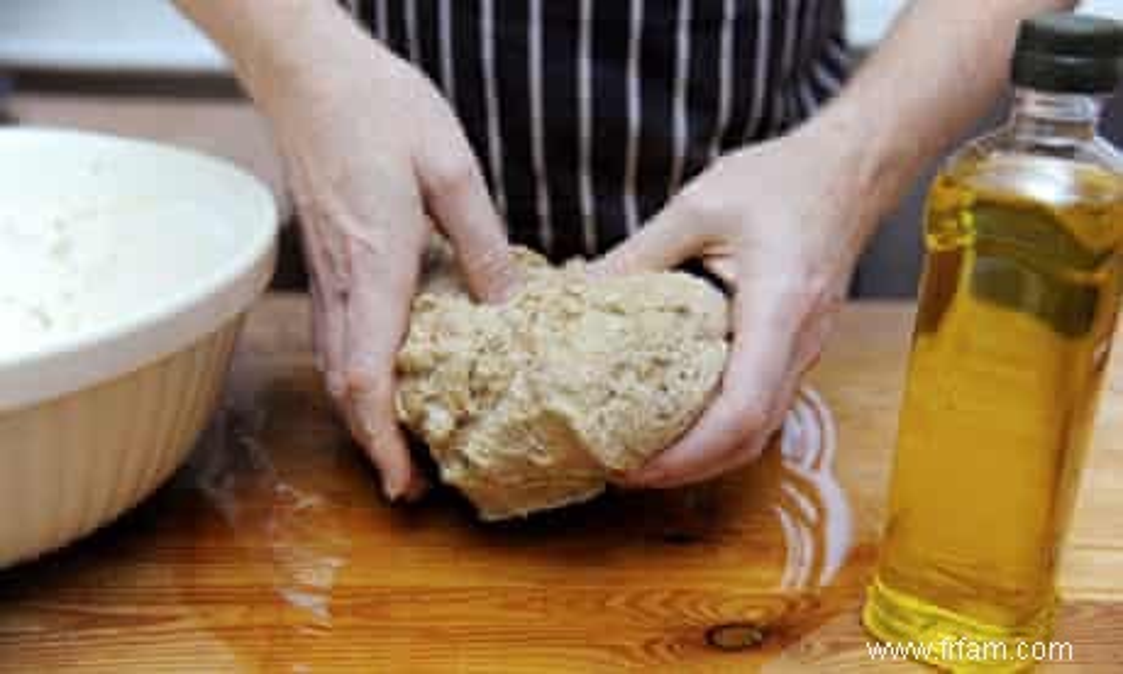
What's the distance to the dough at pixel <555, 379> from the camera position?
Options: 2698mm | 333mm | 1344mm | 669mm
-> 669mm
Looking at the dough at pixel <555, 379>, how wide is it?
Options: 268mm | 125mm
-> 125mm
